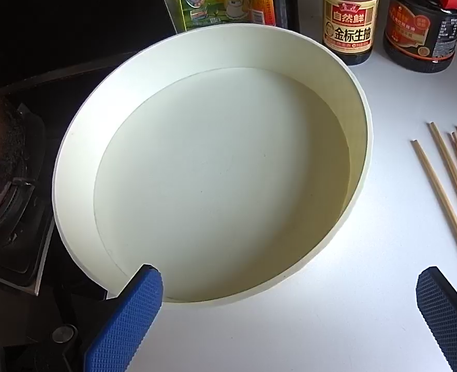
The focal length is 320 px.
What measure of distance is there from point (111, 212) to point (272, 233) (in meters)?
0.163

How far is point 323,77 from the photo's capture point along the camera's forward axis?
0.292 metres

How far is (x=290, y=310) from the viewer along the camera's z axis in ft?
0.813

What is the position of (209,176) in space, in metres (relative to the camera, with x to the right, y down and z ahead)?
(-0.018, -0.009, 0.297)

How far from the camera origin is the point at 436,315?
0.080 metres

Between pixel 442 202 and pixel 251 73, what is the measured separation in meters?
0.253

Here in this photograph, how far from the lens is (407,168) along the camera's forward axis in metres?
0.281

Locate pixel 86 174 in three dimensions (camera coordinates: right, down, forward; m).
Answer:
(-0.153, -0.011, 0.317)

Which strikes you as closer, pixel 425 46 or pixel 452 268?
pixel 452 268

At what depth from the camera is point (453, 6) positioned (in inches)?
9.30

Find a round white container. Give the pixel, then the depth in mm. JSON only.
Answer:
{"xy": [213, 175], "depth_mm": 297}

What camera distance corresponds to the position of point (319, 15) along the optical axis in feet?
1.394

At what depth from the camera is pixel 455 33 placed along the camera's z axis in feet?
0.892

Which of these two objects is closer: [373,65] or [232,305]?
[232,305]

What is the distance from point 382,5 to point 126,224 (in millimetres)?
475

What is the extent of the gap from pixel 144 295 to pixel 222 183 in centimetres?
19.6

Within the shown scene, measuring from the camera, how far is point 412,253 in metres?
0.241

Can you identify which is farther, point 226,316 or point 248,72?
point 248,72
